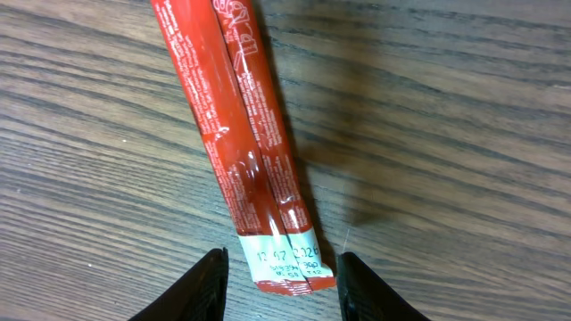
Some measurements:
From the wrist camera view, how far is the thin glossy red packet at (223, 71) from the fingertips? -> I'd put it at 6.4 cm.
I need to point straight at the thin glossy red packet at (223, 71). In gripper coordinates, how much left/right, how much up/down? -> Move the gripper 1.7 cm left and 5.9 cm up.
